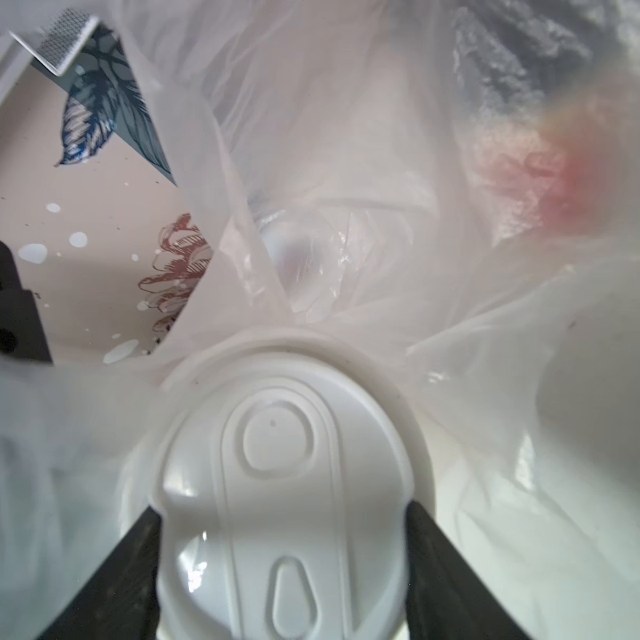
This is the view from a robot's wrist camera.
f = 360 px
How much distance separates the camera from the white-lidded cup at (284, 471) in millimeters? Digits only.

89

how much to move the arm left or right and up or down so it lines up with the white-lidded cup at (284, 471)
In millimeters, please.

left by 0, then up by 16

